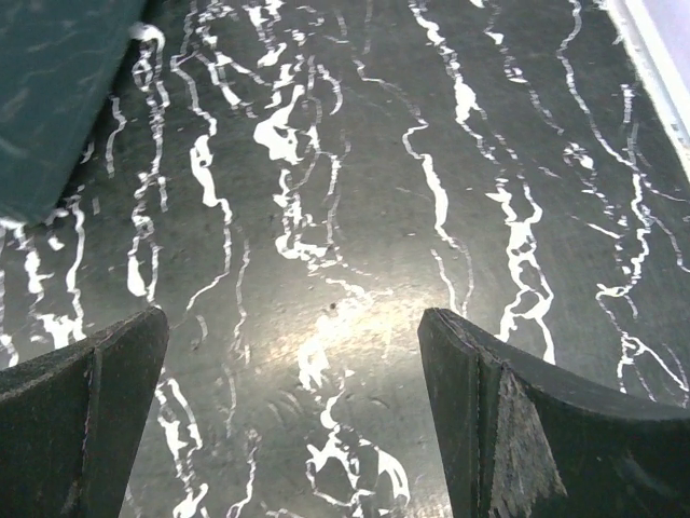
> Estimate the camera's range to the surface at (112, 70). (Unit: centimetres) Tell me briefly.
The depth of the surface at (112, 70) is 31.7 cm.
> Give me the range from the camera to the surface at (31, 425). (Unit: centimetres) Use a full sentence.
From where the picture was taken, the surface at (31, 425) is about 7.5 cm away.
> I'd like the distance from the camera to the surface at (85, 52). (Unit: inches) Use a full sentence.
The distance between the lens and the surface at (85, 52) is 11.6 in.
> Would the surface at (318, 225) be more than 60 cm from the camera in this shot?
No.
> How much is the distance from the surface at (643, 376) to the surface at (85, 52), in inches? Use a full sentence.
The actual distance between the surface at (643, 376) and the surface at (85, 52) is close to 15.2 in.
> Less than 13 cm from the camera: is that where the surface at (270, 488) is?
No.
